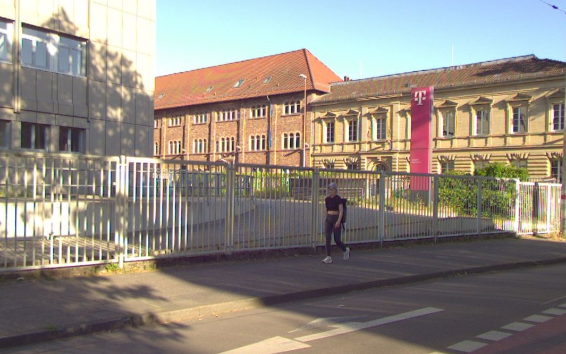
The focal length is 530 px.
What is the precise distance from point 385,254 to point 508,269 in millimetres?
2627

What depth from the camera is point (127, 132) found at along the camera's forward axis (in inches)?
1315

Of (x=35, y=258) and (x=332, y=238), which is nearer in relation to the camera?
(x=35, y=258)

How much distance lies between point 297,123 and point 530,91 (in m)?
21.8

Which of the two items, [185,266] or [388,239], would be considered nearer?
[185,266]

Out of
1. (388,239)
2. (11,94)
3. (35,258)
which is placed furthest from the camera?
(11,94)

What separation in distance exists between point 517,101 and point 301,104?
66.9 ft

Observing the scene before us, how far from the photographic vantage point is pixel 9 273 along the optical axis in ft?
24.9

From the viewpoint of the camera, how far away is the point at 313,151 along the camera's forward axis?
5516 cm

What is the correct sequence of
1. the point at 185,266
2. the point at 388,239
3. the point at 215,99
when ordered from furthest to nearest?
1. the point at 215,99
2. the point at 388,239
3. the point at 185,266

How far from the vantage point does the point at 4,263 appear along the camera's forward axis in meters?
7.71

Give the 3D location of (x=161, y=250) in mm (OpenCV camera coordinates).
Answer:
(-2425, 1392, 10236)

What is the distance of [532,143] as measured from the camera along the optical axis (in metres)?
43.5

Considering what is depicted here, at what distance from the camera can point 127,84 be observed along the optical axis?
33522mm

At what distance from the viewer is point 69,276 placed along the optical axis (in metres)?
8.00

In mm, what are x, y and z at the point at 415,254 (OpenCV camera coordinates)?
(3063, 1773, 12845)

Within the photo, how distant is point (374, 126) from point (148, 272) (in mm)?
44207

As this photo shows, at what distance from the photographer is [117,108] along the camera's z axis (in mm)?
32850

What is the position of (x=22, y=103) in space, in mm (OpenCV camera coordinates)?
(-14292, -3888, 27549)

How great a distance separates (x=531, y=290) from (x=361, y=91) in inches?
1765

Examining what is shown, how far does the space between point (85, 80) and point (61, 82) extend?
5.36ft

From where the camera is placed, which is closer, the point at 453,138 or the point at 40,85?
the point at 40,85

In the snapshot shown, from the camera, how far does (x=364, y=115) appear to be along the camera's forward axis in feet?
170
